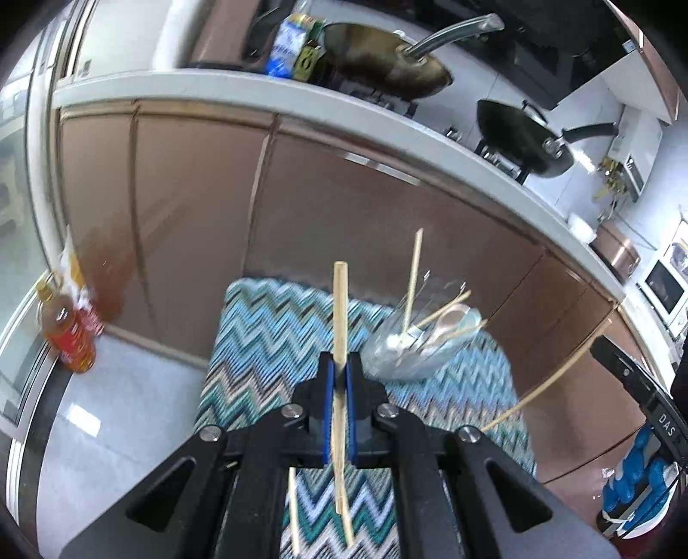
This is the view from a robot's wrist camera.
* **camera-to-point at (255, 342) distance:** 37 centimeters
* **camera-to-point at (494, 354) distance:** 52 centimeters
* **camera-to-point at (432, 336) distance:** 35 centimeters
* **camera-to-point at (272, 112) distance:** 29 centimeters
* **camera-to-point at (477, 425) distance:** 38 centimeters
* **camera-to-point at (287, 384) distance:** 34 centimeters
